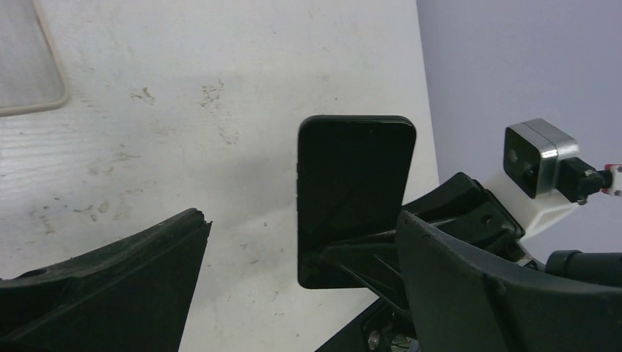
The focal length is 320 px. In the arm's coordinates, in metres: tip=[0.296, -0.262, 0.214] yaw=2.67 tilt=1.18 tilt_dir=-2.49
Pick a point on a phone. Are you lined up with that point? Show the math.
Phone: at (355, 148)
Going straight down, the gripper lands at: (147, 212)
Offset right in the picture ≈ 0.049 m
Offset up in the picture ≈ 0.040 m
Picture right, in the arm's axes = (cos(yaw), sin(yaw)) = (cos(2.67), sin(2.67)) = (-0.891, 0.454)
Picture up, in the arm's axes = (-sin(yaw), cos(yaw)) = (-0.454, -0.891)
Move = offset right * picture right + offset up * picture up = 0.049 * (-0.891, 0.454) + 0.040 * (-0.454, -0.891) = (-0.062, -0.013) m
Target = tip + move = (0.296, -0.262) + (-0.062, -0.013) = (0.234, -0.275) m
Distance to move = sqrt((-0.062)^2 + (-0.013)^2) = 0.063 m
Lined up (within 0.02 m)? 0.063 >= 0.02, so no
